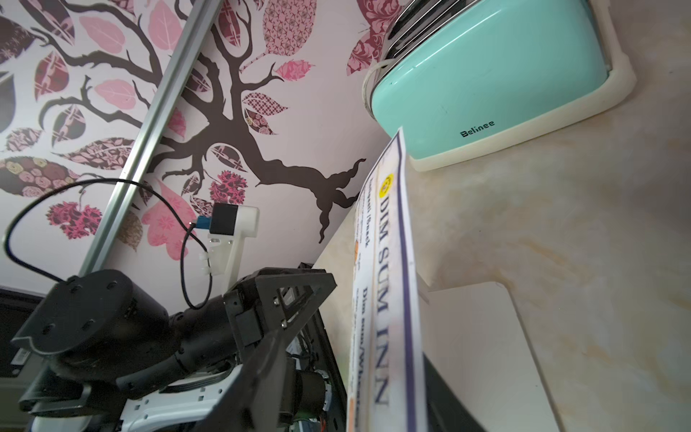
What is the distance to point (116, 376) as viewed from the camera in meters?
0.18

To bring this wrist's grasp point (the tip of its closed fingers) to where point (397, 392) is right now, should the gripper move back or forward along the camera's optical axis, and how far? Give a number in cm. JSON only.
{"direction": "back", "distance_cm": 3.1}

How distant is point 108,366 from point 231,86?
457mm

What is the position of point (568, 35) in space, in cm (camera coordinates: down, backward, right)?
(-15.3, -23.0, 22.2)

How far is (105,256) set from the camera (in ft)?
1.67

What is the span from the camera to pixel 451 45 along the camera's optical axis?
263 mm

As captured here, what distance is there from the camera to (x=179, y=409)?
0.35 m

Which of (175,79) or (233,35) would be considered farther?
(233,35)

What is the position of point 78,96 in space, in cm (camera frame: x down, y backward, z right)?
(-17.9, -41.6, -44.6)

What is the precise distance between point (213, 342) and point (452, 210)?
0.36 metres

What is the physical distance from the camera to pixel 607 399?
20.4 centimetres

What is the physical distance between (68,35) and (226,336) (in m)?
0.52

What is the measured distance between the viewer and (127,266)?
553 millimetres

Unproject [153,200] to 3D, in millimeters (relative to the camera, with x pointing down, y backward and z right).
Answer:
(-14, -518, -392)

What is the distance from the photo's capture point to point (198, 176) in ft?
1.73

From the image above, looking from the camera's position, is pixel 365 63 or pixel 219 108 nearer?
pixel 219 108

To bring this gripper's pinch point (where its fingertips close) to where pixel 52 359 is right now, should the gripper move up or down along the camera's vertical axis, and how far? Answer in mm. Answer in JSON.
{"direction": "down", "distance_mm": 40}

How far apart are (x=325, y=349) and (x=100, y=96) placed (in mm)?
596

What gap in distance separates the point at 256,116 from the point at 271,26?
0.16 m

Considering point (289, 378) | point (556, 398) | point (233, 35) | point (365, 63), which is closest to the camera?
point (556, 398)

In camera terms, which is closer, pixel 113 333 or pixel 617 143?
pixel 113 333

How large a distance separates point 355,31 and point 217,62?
28.6cm

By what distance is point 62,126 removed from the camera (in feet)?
1.39

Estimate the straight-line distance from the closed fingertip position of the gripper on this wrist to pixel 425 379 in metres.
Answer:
0.04

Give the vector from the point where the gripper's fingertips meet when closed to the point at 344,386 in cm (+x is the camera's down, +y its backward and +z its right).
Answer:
(23.9, -32.4, 1.3)

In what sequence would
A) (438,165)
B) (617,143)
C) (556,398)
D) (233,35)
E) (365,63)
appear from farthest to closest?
(365,63)
(233,35)
(438,165)
(617,143)
(556,398)

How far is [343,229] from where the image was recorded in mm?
607
